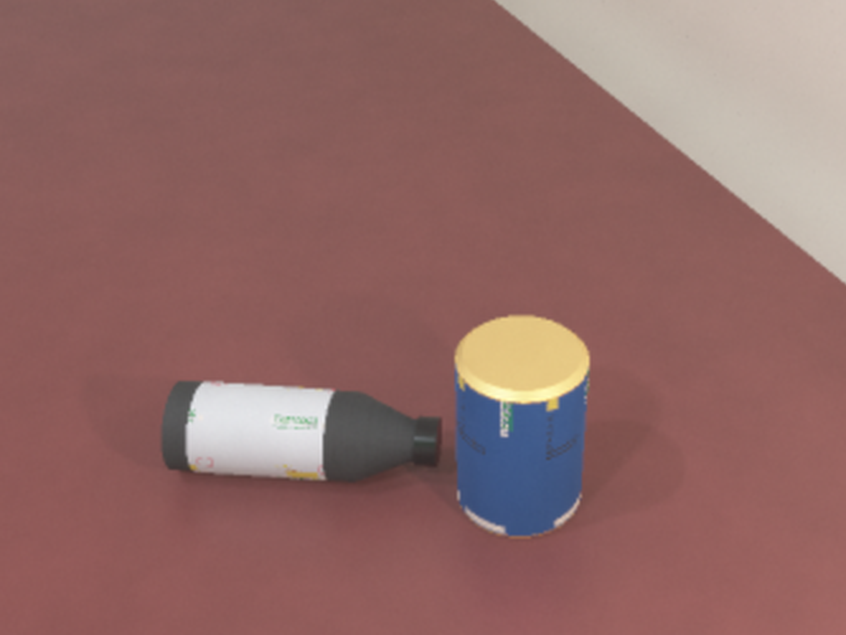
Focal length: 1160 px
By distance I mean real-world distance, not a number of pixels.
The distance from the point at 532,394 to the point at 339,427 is 13.1 cm.
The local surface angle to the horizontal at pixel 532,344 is 0°.
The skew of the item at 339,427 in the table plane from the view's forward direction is 80°.
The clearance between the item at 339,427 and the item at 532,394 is 1.3 cm.
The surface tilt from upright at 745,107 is 0°.
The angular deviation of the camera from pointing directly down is 53°.
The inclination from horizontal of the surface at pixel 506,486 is 90°.
